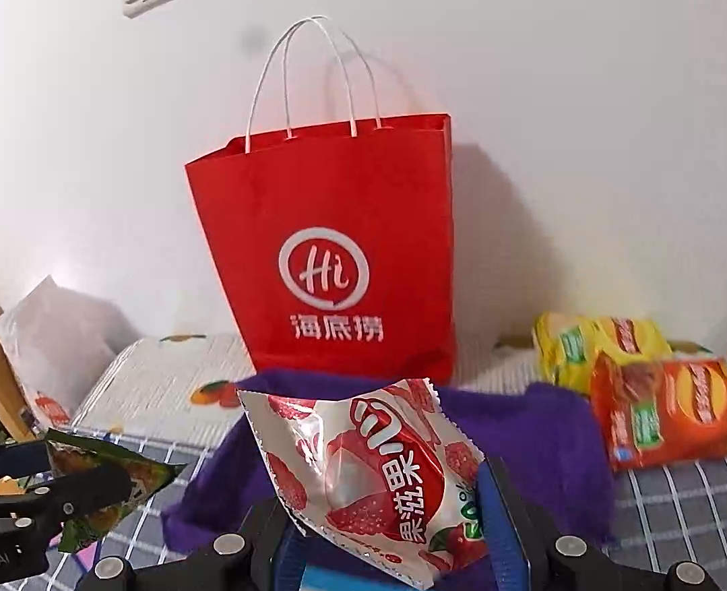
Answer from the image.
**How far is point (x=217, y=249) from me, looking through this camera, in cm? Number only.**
38.3

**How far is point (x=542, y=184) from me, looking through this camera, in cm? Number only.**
42.0

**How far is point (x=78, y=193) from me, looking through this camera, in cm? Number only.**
51.2

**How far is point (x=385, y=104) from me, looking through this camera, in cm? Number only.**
40.7

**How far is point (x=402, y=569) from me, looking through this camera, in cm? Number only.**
8.2

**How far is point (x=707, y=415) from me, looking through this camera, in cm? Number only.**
28.3

